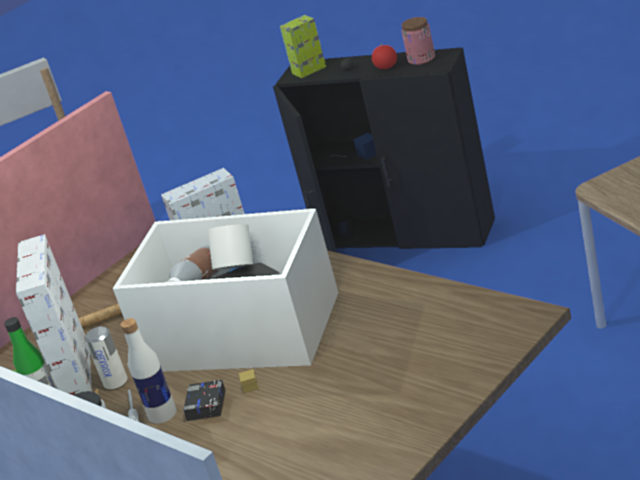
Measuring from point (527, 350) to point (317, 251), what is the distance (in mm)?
504

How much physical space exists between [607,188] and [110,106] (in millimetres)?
1336

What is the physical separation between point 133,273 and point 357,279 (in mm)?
506

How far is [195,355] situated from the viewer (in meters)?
2.660

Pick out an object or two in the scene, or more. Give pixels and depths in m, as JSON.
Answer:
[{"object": "box", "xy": [204, 400], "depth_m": 2.531}]

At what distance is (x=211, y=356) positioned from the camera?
265.1 cm

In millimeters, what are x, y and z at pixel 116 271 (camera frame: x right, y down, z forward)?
(-504, 78, 3127)

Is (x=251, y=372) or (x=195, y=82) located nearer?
(x=251, y=372)

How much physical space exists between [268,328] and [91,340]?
375 mm

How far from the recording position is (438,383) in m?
2.452

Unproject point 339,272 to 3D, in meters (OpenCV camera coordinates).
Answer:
(0.045, 0.074, 2.882)

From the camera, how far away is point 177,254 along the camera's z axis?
9.335 feet

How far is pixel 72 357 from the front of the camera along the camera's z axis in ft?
8.577

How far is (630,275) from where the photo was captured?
3828 millimetres

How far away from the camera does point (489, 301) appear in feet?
8.683

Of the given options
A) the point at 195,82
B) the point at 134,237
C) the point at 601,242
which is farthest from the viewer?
the point at 195,82

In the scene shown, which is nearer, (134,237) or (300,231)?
(300,231)

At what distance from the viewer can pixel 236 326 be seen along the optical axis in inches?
101.97
